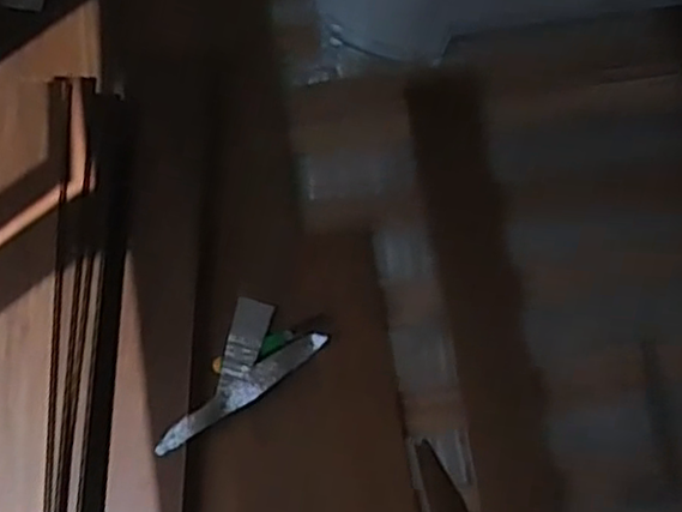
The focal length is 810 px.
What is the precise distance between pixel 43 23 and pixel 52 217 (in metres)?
0.453

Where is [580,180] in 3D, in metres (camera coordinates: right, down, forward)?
(0.419, -0.128, 1.502)

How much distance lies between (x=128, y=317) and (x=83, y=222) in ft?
0.581

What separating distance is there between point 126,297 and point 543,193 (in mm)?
750

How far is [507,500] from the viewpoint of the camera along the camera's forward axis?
132.9 centimetres

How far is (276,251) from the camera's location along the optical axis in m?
1.451

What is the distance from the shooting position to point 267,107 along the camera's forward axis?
1.522 m

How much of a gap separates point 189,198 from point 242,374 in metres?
0.321

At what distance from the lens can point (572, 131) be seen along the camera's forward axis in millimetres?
1514

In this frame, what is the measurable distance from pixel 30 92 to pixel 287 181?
464 mm

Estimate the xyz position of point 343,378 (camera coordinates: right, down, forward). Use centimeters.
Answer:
(0.1, 21.3, 139.4)

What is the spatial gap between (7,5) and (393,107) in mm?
734

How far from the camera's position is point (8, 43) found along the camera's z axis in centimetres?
149.3

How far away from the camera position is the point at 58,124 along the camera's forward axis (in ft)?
4.339

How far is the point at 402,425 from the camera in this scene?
4.512ft

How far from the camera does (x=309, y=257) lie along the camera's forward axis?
1.457m

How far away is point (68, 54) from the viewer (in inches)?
58.41

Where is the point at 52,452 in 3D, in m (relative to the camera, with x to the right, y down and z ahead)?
(-0.442, 0.301, 1.191)
